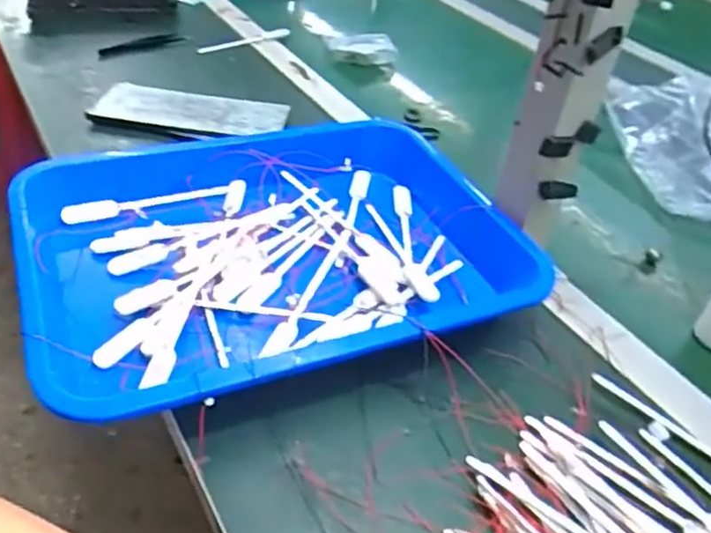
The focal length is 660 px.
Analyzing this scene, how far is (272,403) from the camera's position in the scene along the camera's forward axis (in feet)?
1.430

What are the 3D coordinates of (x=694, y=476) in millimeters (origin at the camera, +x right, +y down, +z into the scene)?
(206, 126, 431)

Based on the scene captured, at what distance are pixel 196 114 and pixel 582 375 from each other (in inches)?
17.21

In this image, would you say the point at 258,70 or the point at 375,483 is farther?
the point at 258,70

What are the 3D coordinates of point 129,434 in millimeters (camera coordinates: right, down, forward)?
(-425, 315, 1250)

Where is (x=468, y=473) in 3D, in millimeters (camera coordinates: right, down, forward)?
(65, 120, 403)

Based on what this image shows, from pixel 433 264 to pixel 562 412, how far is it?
148mm

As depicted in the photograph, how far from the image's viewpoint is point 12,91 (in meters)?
1.421

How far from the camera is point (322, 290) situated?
1.617 feet

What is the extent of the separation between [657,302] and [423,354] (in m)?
0.238

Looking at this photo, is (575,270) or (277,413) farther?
(575,270)

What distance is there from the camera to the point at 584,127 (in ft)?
1.609

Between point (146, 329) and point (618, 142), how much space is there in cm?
57.4

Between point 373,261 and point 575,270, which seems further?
point 575,270

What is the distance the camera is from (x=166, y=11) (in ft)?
2.849

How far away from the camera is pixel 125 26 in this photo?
836mm

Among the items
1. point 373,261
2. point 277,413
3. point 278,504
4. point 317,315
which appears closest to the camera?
point 278,504

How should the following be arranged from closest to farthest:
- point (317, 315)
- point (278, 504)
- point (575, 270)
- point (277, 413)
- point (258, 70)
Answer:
point (278, 504)
point (277, 413)
point (317, 315)
point (575, 270)
point (258, 70)

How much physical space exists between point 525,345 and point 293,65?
491mm

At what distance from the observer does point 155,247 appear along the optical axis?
50.0 centimetres

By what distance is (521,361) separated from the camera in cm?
48.6

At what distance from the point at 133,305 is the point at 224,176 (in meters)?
0.167

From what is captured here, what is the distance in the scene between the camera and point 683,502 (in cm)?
41.6
